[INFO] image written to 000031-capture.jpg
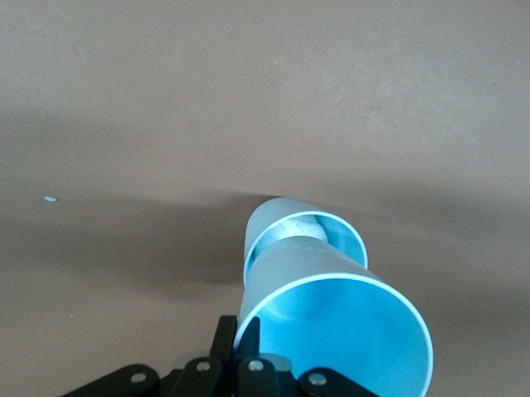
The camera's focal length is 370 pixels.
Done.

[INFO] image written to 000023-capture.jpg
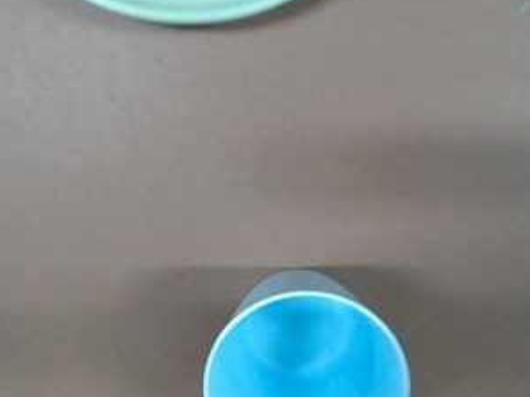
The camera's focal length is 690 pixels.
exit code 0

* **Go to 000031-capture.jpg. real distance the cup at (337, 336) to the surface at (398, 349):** 4 centimetres
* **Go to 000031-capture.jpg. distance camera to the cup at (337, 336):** 20 centimetres
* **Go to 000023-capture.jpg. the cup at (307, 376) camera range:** 34 centimetres
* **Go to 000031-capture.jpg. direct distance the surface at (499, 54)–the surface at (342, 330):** 25 centimetres
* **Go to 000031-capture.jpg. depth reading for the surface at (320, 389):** 10 centimetres
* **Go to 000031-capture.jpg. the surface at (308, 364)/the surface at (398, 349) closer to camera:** the surface at (398, 349)
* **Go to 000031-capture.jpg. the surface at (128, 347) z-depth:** 30 centimetres
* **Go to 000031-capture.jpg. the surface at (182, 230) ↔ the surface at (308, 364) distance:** 14 centimetres
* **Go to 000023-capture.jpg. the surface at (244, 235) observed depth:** 33 centimetres
